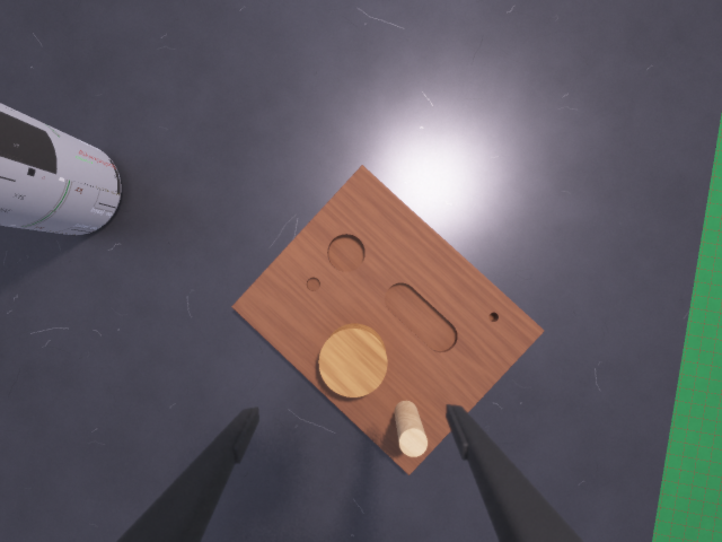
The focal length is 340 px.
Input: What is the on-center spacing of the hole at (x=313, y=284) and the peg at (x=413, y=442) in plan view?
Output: 10.5 cm.
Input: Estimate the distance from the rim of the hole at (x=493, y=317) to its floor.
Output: 0.7 cm.
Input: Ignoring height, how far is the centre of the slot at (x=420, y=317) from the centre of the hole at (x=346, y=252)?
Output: 6.6 cm.
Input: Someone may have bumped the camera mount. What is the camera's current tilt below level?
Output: 88 deg.
